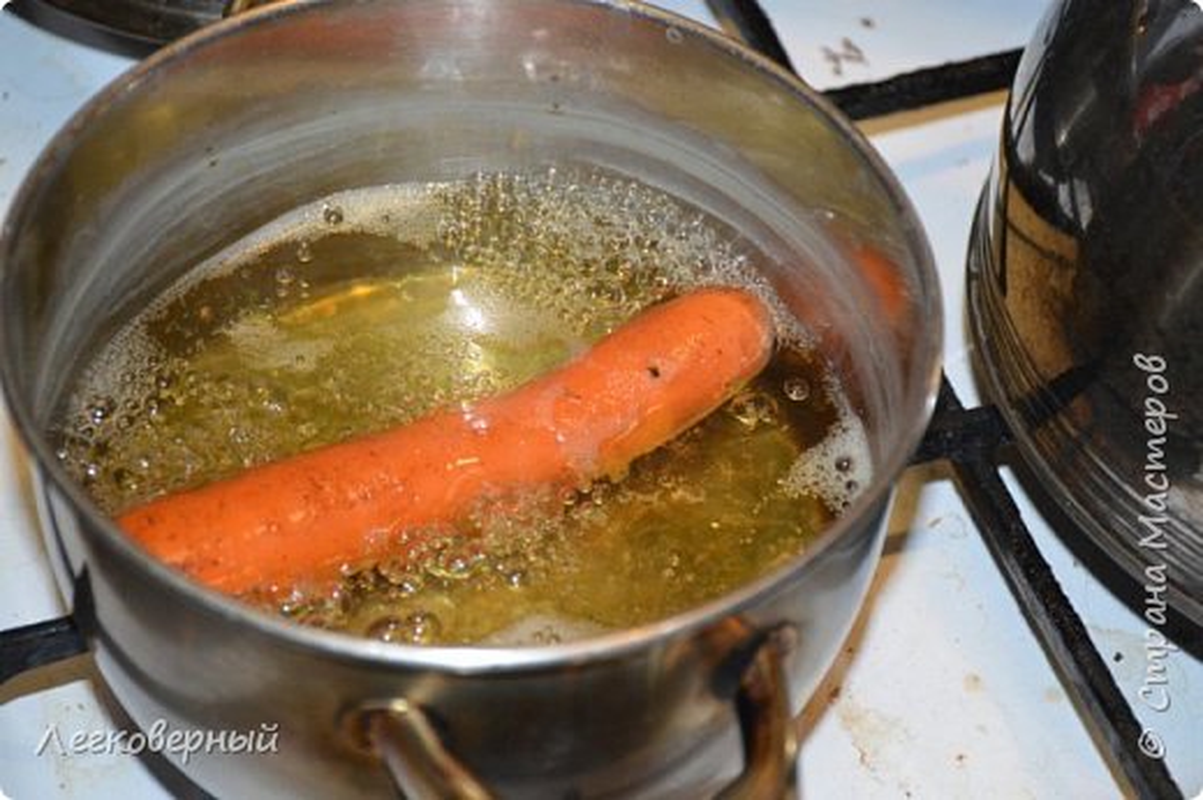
Operator: how far away is the point at (1097, 209) from the orange carrot located at (461, 452)
Answer in cm. A rough figure will do.
Robot: 14cm.
Operator: What is the depth value of the orange carrot (cm)? A rough figure will do.
Robot: 50cm.
Operator: Report the point-to-point distance between the point at (382, 664) and the point at (1069, 382). Answer in cm. A rough figure will do.
Robot: 18cm.
Operator: Determine whether the point at (577, 334) or the point at (382, 664) is closer to the camera.
Robot: The point at (382, 664).
Operator: The point at (1097, 209) — depth (cm)? A rough figure will do.
Robot: 48cm.
